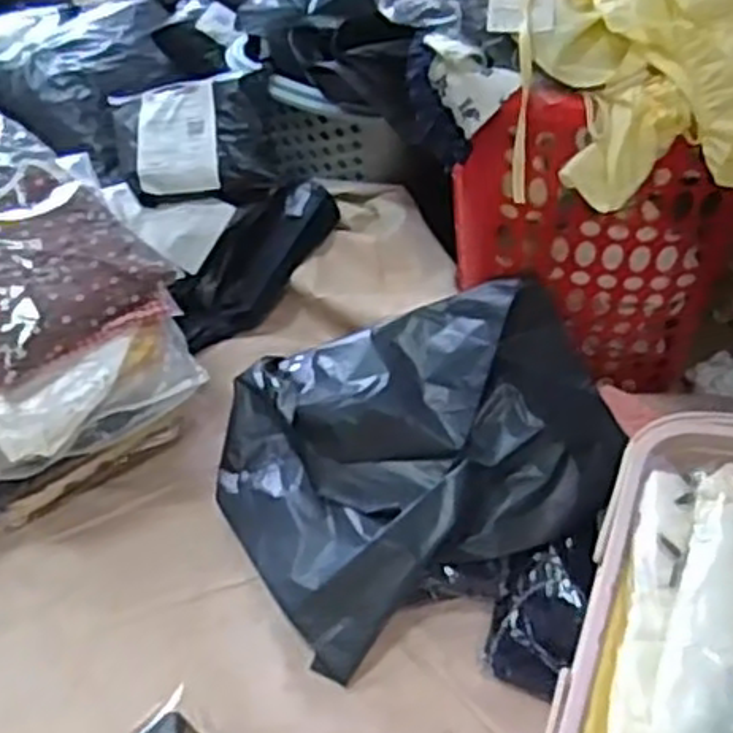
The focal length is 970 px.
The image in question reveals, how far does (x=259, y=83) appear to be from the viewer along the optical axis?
1.25 m

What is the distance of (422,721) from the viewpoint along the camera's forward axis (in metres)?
0.90

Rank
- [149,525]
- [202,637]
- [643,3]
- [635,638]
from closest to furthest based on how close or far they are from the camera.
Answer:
[635,638] → [643,3] → [202,637] → [149,525]

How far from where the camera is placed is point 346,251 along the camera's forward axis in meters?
1.24

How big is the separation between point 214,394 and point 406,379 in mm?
264

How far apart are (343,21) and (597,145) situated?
44.8 centimetres

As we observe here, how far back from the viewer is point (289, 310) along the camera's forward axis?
125.1cm

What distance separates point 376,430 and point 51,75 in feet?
2.27

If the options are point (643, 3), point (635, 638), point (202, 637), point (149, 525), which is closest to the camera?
point (635, 638)

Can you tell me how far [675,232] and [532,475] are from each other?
283 mm

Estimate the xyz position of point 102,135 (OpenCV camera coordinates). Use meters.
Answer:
(-0.344, -0.302, 1.278)

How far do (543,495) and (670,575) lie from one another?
287mm

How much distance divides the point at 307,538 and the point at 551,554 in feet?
0.80

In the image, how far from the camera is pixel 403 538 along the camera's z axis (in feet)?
3.10

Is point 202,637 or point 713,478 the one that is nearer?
point 713,478

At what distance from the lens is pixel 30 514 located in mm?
1045

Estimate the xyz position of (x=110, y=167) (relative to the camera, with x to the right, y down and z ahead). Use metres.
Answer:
(-0.332, -0.259, 1.272)

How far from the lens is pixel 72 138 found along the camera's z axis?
4.215 feet

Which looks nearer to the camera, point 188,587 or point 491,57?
point 491,57

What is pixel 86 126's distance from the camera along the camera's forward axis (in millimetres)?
1289

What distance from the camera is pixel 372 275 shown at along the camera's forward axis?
4.055 feet

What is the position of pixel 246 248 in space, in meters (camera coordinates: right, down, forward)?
(-0.153, -0.152, 1.253)

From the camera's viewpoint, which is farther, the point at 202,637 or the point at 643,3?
the point at 202,637
